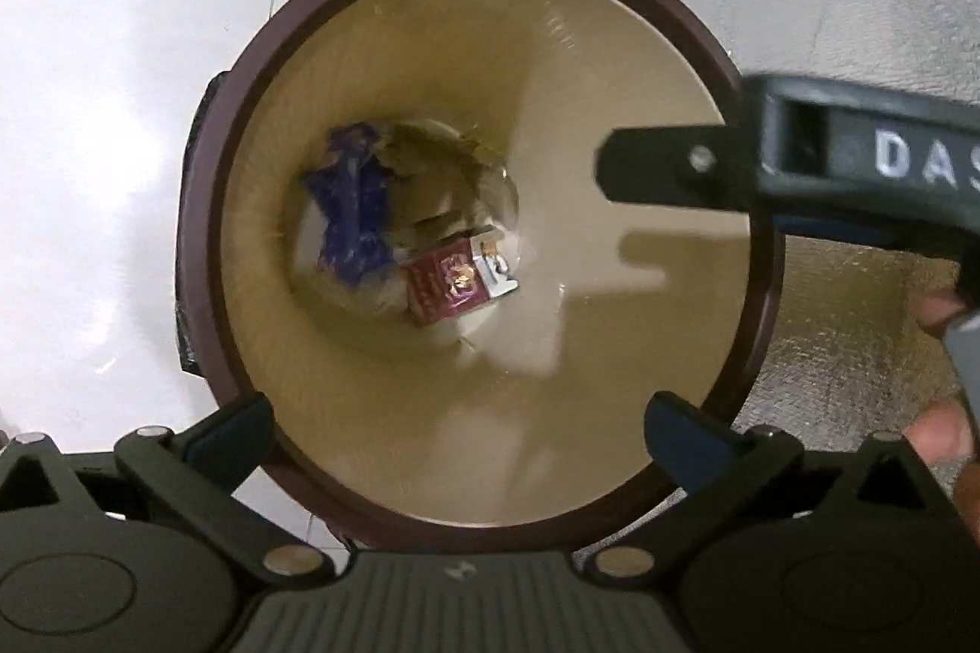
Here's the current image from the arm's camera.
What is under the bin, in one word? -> Floor
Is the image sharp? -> No, somewhat soft and blurry
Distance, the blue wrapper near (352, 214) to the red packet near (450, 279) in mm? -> 95
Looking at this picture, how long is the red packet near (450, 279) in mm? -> 83
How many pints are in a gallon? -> Eight pints
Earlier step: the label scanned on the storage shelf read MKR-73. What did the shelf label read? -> The shelf label read MKR-73.
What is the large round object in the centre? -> It is an open bin with a dark brown rim and a tan inside.
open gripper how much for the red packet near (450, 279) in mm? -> 57
